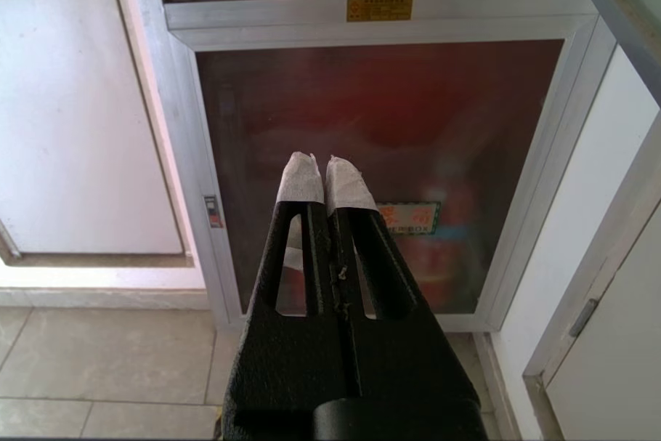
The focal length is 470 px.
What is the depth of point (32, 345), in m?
1.364
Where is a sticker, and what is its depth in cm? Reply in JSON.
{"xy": [368, 8], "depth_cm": 66.8}
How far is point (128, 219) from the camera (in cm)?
126.8
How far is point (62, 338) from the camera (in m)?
1.376
